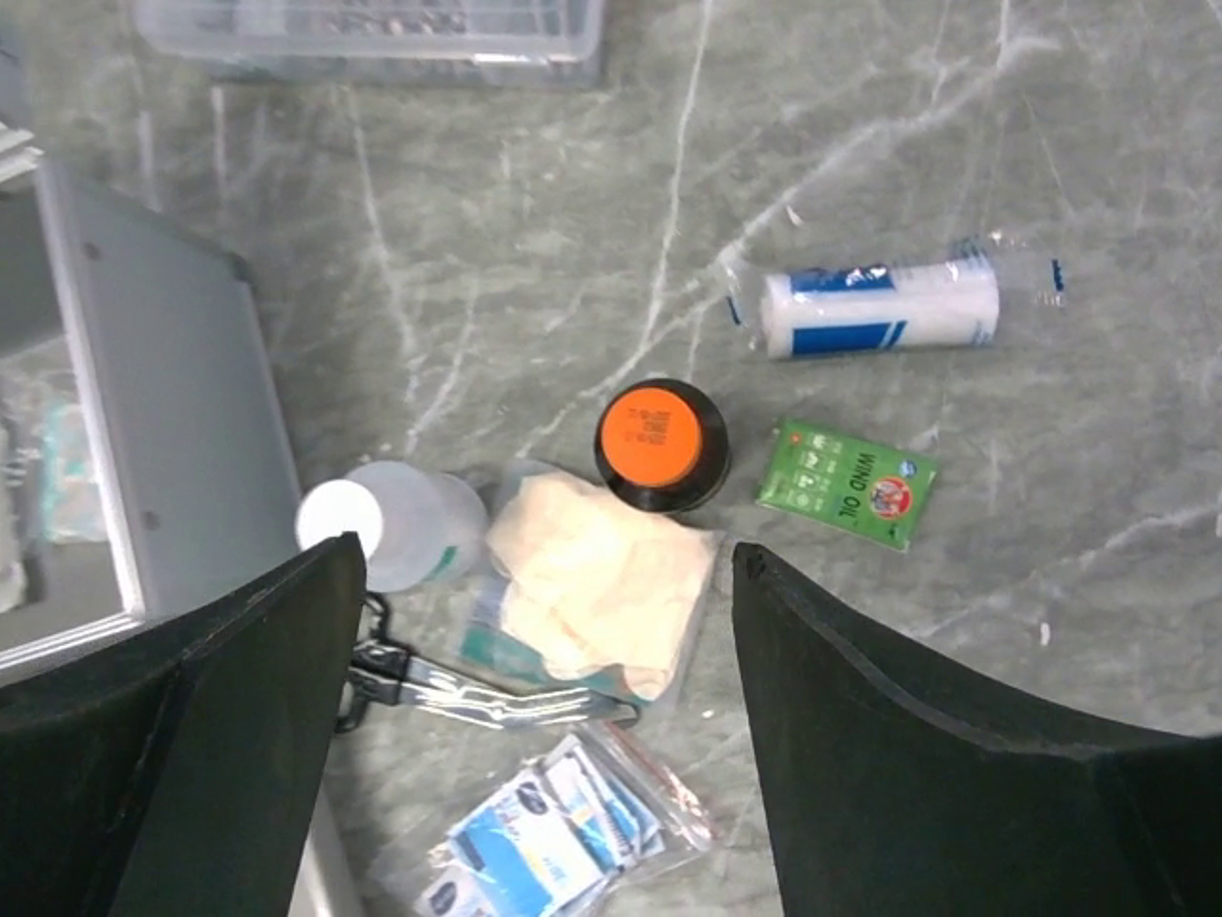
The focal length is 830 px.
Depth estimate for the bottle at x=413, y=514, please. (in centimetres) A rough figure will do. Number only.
27
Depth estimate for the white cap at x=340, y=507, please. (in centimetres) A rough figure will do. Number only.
26
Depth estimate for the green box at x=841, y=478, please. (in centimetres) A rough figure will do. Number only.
31
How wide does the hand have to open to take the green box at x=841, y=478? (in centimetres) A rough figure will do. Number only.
3
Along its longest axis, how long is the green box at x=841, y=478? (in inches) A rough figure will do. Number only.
2
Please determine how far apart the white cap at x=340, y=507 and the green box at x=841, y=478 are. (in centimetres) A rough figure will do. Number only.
18
